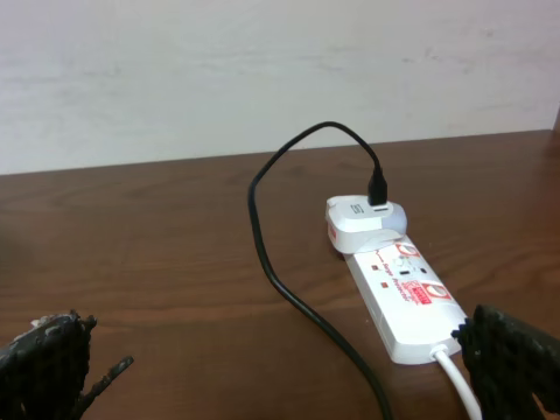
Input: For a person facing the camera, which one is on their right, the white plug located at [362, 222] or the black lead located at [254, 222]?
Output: the black lead
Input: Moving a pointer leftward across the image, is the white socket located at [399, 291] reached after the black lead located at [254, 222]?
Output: no
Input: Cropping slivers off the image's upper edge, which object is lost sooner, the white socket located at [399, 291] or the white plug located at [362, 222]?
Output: the white plug
